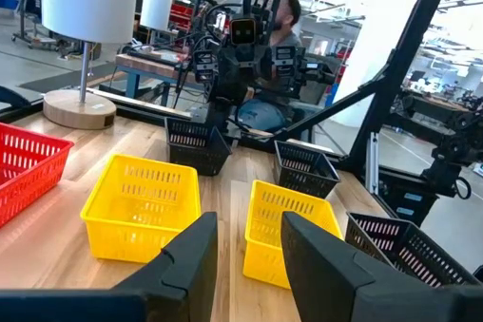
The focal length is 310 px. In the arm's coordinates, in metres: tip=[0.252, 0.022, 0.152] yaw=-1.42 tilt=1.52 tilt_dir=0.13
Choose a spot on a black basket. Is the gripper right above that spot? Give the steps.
Black basket: pixel (199, 150)
Spot straight below the gripper: below the image
Error right in the image ≈ -0.027 m
Error up in the image ≈ 0.416 m
Image right, in the arm's axes = (cos(yaw), sin(yaw)) = (cos(-1.42), sin(-1.42)) = (0.150, -0.989)
Image up, in the arm's axes = (-sin(yaw), cos(yaw)) = (0.989, 0.150)
Move = error right × image right + error up × image up = -0.027 × (0.150, -0.989) + 0.416 × (0.989, 0.150) = (0.407, 0.089) m
New position = tip + move = (0.252, 0.022) + (0.407, 0.089) = (0.659, 0.111) m
Length of the move = √(0.407² + 0.089²) = 0.417 m
Lined up (within 0.02 m)? 0.417 ≥ 0.02, so no
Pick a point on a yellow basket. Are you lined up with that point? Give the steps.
Yellow basket: pixel (142, 207)
Spot straight below the gripper: below the image
Error right in the image ≈ -0.083 m
Error up in the image ≈ 0.267 m
Image right, in the arm's axes = (cos(yaw), sin(yaw)) = (cos(-1.42), sin(-1.42)) = (0.150, -0.989)
Image up, in the arm's axes = (-sin(yaw), cos(yaw)) = (0.989, 0.150)
Move = error right × image right + error up × image up = -0.083 × (0.150, -0.989) + 0.267 × (0.989, 0.150) = (0.252, 0.122) m
New position = tip + move = (0.252, 0.022) + (0.252, 0.122) = (0.504, 0.144) m
Length of the move = √(0.252² + 0.122²) = 0.280 m
Lined up (within 0.02 m)? 0.280 ≥ 0.02, so no
